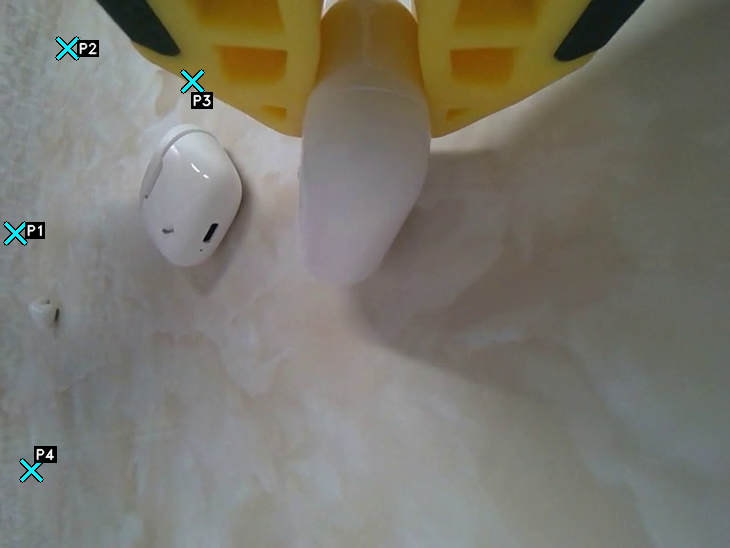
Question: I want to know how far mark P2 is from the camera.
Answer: It's about 327 mm away.

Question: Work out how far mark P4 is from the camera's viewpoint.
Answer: Close to 295 mm.

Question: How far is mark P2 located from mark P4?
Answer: Best guess: 298 mm.

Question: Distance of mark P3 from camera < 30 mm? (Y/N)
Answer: N

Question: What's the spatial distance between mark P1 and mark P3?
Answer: About 415 mm apart.

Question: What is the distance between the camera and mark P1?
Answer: Close to 378 mm.

